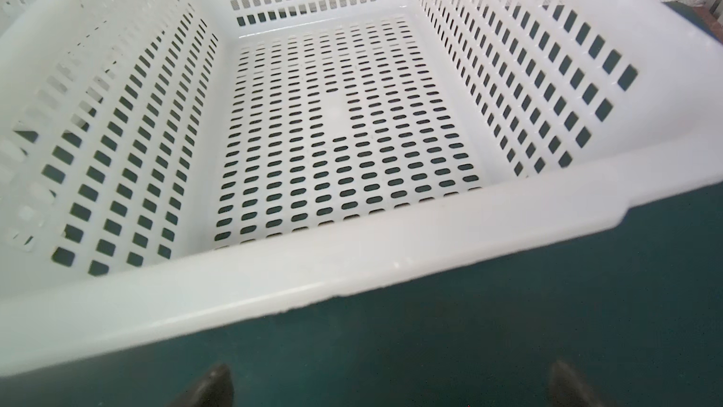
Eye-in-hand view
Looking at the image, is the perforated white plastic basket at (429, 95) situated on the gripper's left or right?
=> Right.
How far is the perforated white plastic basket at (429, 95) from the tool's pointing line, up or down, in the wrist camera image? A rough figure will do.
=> Up by 0.04 m.
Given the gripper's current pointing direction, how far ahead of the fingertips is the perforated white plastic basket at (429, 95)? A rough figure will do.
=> ~0.20 m.
